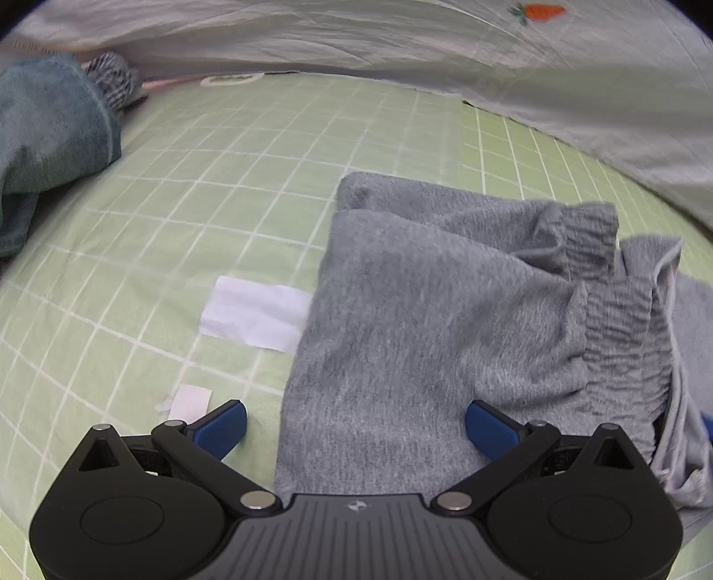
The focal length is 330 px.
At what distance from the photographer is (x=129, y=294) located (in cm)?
17.3

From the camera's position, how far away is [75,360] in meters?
0.148

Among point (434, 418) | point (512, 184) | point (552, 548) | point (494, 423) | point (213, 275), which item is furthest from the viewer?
point (512, 184)

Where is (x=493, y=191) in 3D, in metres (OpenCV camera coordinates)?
(0.117, -0.112, 0.248)

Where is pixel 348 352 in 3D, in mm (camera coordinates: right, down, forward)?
(-3, 13, 143)

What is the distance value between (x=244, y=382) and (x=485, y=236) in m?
0.164

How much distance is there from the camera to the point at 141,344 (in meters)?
0.158

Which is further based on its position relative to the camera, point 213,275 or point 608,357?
point 213,275

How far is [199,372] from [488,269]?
0.151 m

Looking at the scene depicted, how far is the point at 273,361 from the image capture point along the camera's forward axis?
16.0 centimetres

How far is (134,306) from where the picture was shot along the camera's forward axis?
16.9 cm

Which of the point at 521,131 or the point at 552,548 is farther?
the point at 521,131

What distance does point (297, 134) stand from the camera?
0.881 feet

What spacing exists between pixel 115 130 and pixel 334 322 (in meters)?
0.317

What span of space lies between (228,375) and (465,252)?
0.130 m

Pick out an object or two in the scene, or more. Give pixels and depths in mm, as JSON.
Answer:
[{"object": "green checked sheet", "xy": [223, 179], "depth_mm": 231}, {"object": "grey carrot-print cloth", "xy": [490, 67], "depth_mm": 301}]

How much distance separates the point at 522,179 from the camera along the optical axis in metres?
0.266

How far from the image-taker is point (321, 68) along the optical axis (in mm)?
351
